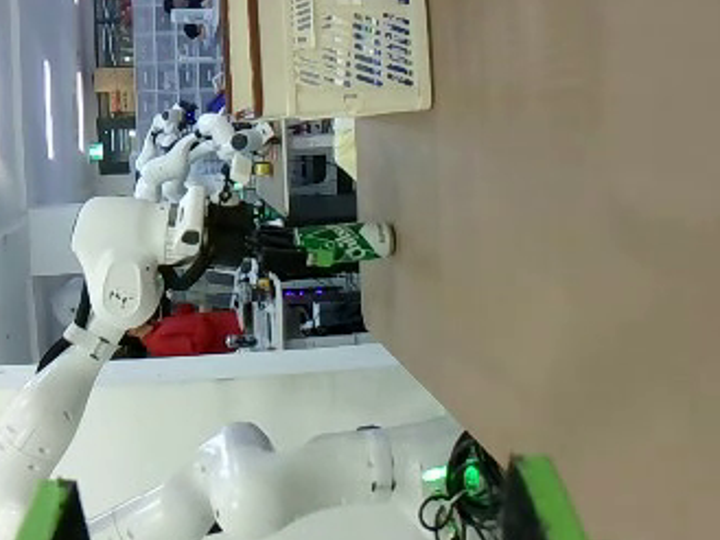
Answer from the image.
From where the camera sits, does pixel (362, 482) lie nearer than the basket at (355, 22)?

Nope.

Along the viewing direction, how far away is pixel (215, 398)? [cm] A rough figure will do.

Looks like 151 centimetres.

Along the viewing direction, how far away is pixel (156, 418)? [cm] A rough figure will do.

Roughly 149 centimetres from the viewpoint.

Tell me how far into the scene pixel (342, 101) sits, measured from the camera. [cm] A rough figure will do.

It's roughly 82 centimetres from the lens.

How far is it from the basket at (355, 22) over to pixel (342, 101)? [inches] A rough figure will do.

I'd say 3 inches.

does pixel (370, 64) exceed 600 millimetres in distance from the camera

Yep.

